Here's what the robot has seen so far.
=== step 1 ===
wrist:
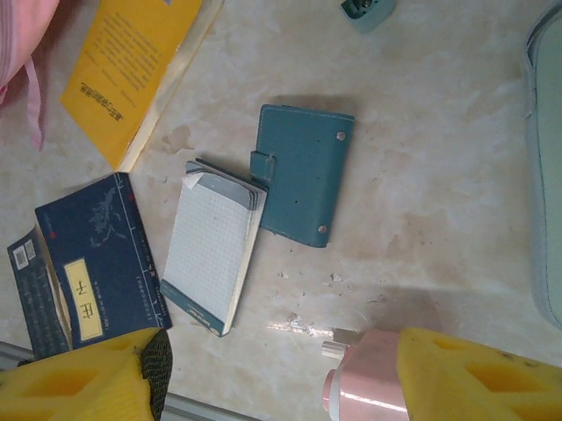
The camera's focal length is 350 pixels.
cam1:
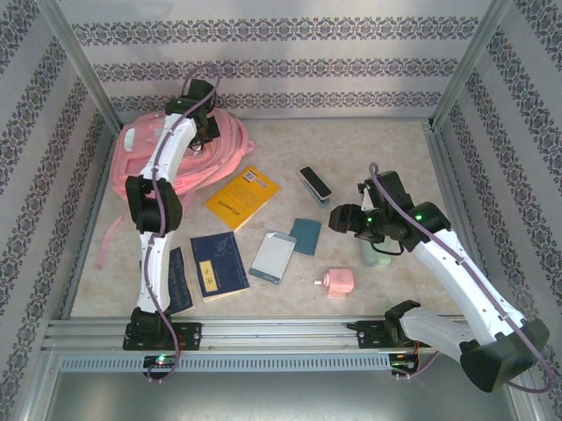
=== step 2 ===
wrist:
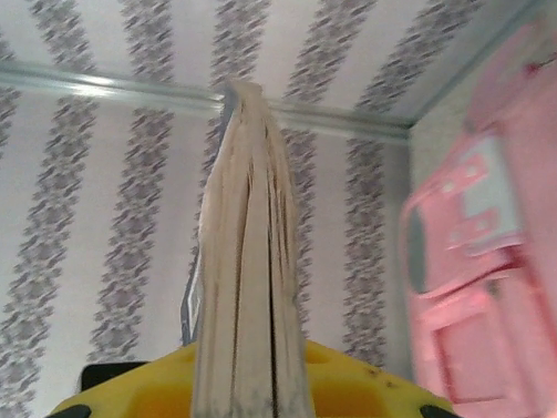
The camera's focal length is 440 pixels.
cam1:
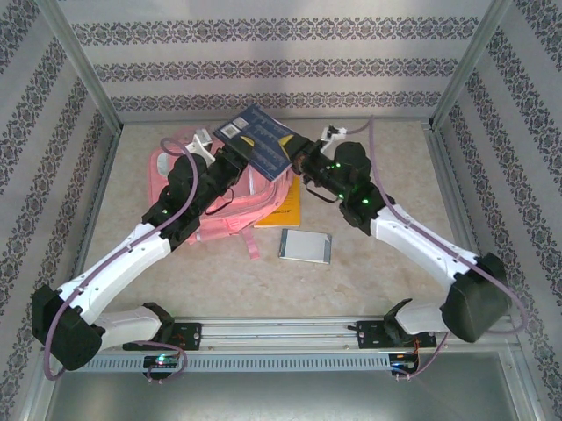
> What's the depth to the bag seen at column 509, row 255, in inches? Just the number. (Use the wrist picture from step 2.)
14.1
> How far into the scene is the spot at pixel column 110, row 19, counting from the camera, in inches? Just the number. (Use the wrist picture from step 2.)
24.2
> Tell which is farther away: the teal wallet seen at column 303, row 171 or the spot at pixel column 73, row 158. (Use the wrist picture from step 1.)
spot at pixel column 73, row 158
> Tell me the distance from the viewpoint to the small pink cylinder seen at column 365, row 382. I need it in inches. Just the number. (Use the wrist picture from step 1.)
7.9
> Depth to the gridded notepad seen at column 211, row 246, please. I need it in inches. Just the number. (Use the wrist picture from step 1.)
12.8
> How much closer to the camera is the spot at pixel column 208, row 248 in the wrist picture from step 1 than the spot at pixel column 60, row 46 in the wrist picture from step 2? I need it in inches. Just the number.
13.6
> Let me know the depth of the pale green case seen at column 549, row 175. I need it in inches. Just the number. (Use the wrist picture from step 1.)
7.3
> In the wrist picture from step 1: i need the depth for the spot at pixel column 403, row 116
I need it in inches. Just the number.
10.0
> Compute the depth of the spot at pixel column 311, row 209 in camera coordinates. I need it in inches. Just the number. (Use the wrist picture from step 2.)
31.3
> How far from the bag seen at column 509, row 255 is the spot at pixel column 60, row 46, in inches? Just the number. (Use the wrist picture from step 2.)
27.3
